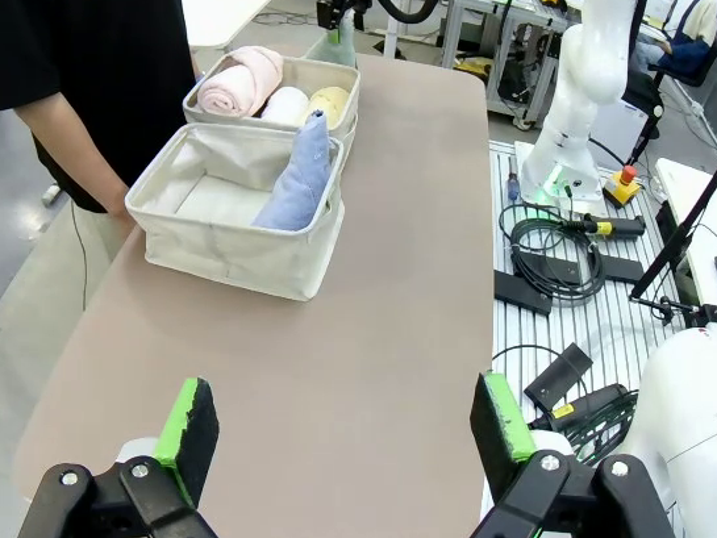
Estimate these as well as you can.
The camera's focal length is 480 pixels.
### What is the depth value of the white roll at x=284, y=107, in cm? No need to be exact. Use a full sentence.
In camera coordinates, the white roll at x=284, y=107 has a depth of 84 cm.

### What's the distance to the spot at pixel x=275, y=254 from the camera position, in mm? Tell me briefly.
The depth of the spot at pixel x=275, y=254 is 616 mm.

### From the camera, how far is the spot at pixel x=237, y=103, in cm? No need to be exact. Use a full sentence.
Seen from the camera, the spot at pixel x=237, y=103 lies at a depth of 72 cm.

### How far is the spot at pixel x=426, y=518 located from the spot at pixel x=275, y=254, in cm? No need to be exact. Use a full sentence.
Taking depth into account, the spot at pixel x=426, y=518 and the spot at pixel x=275, y=254 are 38 cm apart.

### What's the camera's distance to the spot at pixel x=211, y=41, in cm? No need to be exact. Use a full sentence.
The camera sees the spot at pixel x=211, y=41 at a depth of 120 cm.

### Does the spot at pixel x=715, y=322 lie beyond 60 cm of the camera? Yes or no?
yes

